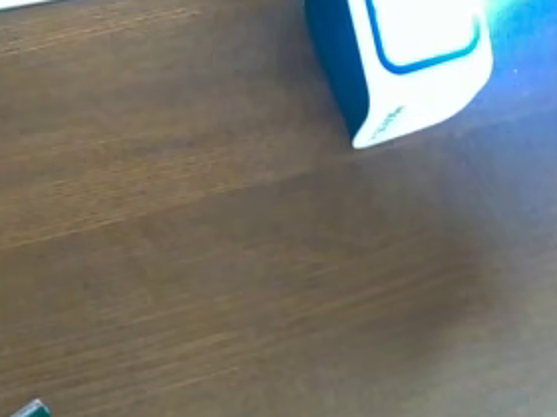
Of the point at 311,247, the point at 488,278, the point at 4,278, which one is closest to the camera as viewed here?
the point at 4,278

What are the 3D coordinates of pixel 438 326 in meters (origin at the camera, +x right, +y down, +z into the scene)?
(0.103, 0.077, 0.428)

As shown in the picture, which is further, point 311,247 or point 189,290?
point 311,247

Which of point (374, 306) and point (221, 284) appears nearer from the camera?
point (221, 284)

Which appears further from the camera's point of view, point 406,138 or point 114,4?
point 406,138

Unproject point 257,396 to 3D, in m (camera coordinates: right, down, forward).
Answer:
(-0.013, 0.113, 0.383)

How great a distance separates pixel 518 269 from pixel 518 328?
0.041 metres

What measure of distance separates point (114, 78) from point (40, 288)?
14.1 cm

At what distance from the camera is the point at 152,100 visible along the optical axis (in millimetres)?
410

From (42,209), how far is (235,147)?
12.7 centimetres

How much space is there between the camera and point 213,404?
374mm

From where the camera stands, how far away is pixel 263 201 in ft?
1.361

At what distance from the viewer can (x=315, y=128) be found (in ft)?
1.438

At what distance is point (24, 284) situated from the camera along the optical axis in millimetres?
360

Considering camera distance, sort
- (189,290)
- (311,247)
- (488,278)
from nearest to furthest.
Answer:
(189,290) < (311,247) < (488,278)

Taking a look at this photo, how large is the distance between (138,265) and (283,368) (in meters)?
0.108

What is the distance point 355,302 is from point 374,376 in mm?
47

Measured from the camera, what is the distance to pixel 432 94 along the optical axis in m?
0.403

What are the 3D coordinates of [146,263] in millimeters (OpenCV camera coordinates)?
(-80, 33, 384)

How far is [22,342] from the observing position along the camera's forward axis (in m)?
0.352

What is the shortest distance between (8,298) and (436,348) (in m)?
0.267

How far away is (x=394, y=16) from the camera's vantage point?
391mm

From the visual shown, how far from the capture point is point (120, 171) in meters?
0.393
